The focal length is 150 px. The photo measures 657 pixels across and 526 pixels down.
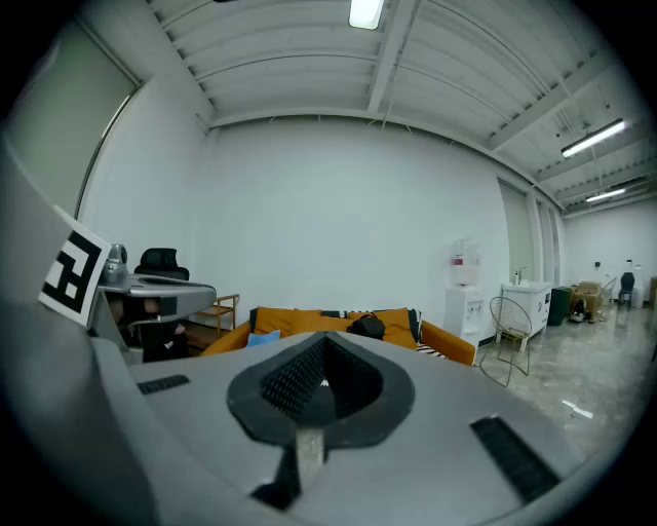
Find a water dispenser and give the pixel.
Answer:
(464, 283)

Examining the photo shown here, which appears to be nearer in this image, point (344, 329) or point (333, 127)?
point (344, 329)

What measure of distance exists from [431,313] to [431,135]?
2175mm

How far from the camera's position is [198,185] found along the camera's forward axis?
1322 mm

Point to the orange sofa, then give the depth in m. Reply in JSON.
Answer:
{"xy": [293, 317], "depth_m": 1.111}

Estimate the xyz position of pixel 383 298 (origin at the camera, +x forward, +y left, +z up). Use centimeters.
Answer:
(134.3, -49.7, -35.6)

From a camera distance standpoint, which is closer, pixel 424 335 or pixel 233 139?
pixel 424 335

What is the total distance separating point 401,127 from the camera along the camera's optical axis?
4.720 ft

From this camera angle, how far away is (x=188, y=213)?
4.174 ft

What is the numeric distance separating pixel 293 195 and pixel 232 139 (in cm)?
113.8

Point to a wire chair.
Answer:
[510,333]

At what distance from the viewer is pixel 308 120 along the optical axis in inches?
55.03

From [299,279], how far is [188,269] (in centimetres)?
120.1

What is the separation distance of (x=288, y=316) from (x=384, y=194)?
1.380 m

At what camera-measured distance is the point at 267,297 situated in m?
1.305

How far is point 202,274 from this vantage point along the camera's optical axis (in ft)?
4.236

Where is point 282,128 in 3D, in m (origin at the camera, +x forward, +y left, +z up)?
(1.382, 0.509, 1.447)

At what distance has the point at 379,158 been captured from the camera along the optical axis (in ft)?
4.604

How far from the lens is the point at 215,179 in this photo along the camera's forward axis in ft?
4.387
